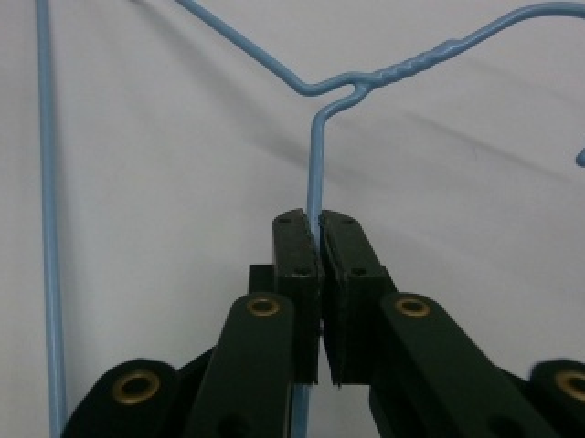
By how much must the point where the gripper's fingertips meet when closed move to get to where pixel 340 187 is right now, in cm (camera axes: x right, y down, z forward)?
(1.5, -1.9, 4.6)

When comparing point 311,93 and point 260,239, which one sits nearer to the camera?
point 260,239

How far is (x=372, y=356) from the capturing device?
2.99 inches

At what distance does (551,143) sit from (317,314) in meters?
0.16

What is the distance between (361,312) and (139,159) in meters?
0.12

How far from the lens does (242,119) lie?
16.9 centimetres

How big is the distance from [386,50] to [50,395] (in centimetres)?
20.0

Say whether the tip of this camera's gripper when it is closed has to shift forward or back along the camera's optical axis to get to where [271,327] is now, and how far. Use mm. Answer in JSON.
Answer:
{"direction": "back", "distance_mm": 49}

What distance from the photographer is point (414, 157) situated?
0.555ft

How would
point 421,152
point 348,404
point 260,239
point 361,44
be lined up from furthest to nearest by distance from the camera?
1. point 361,44
2. point 421,152
3. point 260,239
4. point 348,404

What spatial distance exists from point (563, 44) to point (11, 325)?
11.08 inches

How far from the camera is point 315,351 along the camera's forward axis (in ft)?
0.25

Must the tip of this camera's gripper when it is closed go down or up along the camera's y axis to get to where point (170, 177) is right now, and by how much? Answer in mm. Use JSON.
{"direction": "up", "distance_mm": 22}

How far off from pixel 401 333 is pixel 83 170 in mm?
135

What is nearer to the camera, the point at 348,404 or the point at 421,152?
the point at 348,404

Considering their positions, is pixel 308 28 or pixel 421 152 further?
pixel 308 28

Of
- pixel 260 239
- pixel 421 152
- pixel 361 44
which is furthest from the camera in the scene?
pixel 361 44

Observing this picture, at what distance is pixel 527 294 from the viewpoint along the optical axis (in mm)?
145

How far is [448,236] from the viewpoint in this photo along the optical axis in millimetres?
153

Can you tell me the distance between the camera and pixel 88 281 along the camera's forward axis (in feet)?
0.43

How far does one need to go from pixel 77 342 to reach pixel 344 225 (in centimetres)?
9.1

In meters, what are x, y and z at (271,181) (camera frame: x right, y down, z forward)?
(-0.008, -0.015, 0.156)

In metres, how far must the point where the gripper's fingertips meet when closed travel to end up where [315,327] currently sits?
0.04

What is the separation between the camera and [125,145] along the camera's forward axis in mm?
157

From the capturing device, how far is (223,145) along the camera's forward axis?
16.2 centimetres

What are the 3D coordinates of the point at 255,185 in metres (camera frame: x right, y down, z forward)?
(-0.015, -0.013, 0.155)

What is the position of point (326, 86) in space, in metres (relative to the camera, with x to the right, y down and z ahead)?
(0.015, -0.059, 0.177)
